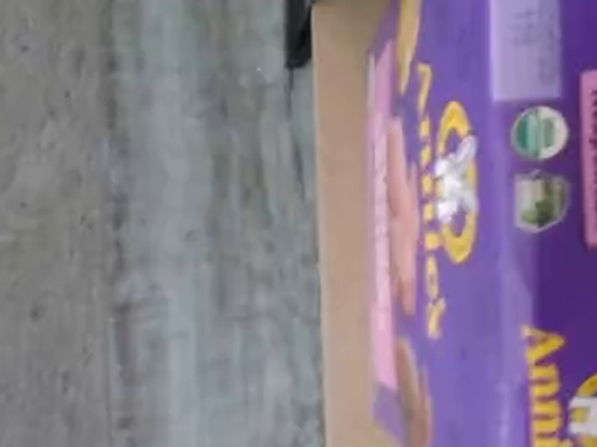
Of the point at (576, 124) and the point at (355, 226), the point at (576, 124) is higher.
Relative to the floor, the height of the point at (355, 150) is 7.3 centimetres.
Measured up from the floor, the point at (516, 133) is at 27.5 centimetres.
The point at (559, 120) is 27.6 centimetres above the floor.
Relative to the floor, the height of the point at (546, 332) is 27.5 centimetres.
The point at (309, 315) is 0.0 centimetres above the floor.
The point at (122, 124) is 0.0 centimetres above the floor.
